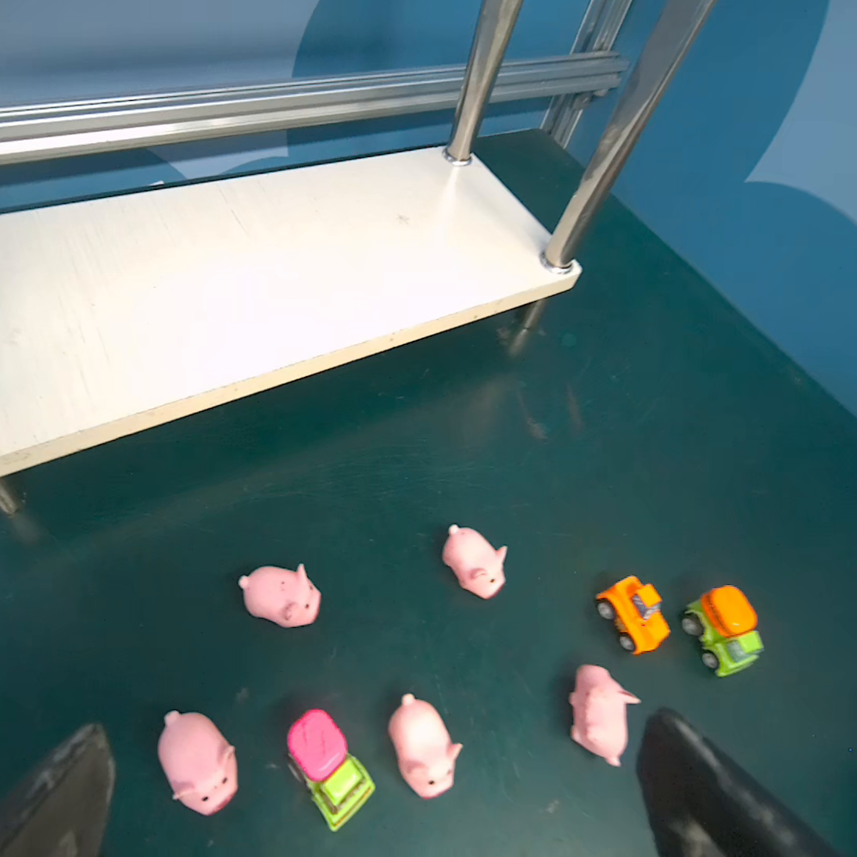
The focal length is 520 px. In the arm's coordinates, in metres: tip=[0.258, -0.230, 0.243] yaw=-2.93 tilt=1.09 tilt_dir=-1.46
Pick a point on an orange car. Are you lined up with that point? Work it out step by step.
Orange car: pixel (629, 604)
Where the gripper would land if it went straight down: (284, 813)
Gap right in the image: about 0.222 m
Gap up in the image: about 0.108 m
Image right, in the arm's axes = (cos(yaw), sin(yaw)) = (cos(-2.93), sin(-2.93)) = (-0.978, -0.210)
Image up, in the arm's axes = (-sin(yaw), cos(yaw)) = (0.210, -0.978)
Move = gap right * image right + gap up * image up = 0.222 * (-0.978, -0.210) + 0.108 * (0.210, -0.978) = (-0.194, -0.152) m
New position = tip + move = (0.258, -0.230) + (-0.194, -0.152) = (0.064, -0.382) m
Distance to move = sqrt((-0.194)^2 + (-0.152)^2) = 0.246 m
Lined up (within 0.02 m)? 0.246 >= 0.02, so no
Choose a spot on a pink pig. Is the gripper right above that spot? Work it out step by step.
Pink pig: pixel (197, 757)
Where the gripper would land if it went straight down: (284, 813)
Gap right in the image: about -0.047 m
Gap up in the image: about 0.021 m
Image right, in the arm's axes = (cos(yaw), sin(yaw)) = (cos(-2.93), sin(-2.93)) = (-0.978, -0.210)
Image up, in the arm's axes = (-sin(yaw), cos(yaw)) = (0.210, -0.978)
Move = gap right * image right + gap up * image up = -0.047 * (-0.978, -0.210) + 0.021 * (0.210, -0.978) = (0.050, -0.011) m
New position = tip + move = (0.258, -0.230) + (0.050, -0.011) = (0.308, -0.241) m
Distance to move = sqrt(0.050^2 + (-0.011)^2) = 0.051 m
Lined up (within 0.02 m)? 0.051 >= 0.02, so no
